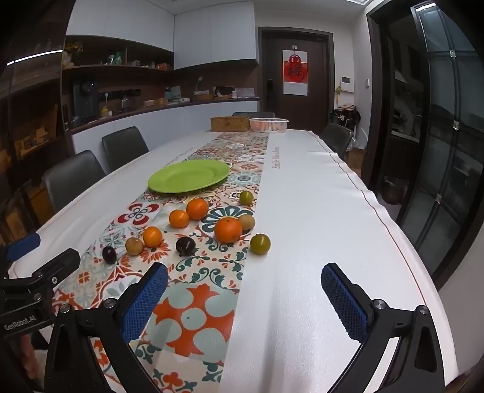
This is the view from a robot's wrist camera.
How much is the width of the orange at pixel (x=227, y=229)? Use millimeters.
40 mm
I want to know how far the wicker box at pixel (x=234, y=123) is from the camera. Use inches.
45 in
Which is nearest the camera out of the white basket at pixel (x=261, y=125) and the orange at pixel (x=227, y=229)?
The orange
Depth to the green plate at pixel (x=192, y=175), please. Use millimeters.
491 mm
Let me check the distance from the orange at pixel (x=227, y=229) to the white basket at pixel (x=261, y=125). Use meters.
1.00 m
